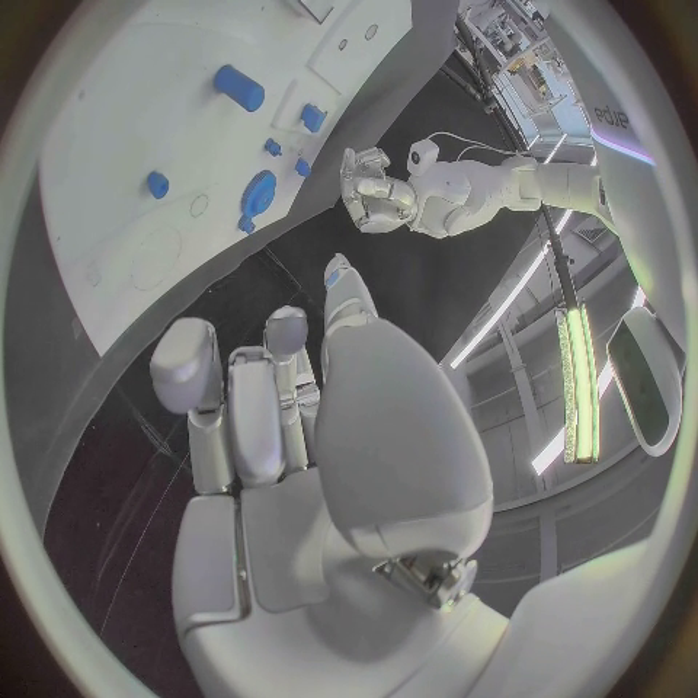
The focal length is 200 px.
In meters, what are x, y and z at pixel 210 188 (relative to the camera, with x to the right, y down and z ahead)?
(-0.137, -0.132, 0.148)

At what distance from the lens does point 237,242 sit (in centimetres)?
28.2

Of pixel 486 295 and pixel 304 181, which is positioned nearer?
pixel 304 181

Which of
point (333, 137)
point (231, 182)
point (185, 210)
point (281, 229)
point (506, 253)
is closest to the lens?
point (185, 210)

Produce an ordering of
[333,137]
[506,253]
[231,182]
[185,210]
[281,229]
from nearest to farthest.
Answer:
[185,210]
[231,182]
[333,137]
[281,229]
[506,253]

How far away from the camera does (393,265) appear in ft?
3.434

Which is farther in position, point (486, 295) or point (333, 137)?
point (486, 295)

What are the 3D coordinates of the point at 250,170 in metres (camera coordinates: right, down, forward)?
(-0.113, -0.175, 0.187)

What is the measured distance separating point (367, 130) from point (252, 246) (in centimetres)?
38.3

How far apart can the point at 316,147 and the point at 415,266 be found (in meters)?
0.904

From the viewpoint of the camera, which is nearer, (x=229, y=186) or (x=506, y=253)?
(x=229, y=186)

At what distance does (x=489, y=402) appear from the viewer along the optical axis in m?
2.201

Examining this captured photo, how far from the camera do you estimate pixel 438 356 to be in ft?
4.211

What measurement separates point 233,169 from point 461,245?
121.5 cm

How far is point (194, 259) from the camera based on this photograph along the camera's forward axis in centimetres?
19.8

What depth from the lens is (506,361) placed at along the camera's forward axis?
2.118m

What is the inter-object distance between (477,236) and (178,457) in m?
1.681

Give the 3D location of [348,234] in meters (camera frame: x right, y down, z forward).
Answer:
(0.028, -0.488, 0.984)

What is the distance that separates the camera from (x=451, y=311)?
1.160 metres

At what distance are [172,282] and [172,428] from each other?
560 mm

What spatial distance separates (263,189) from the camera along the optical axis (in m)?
0.220

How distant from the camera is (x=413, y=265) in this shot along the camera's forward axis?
3.430 ft

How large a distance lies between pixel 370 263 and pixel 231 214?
914 millimetres
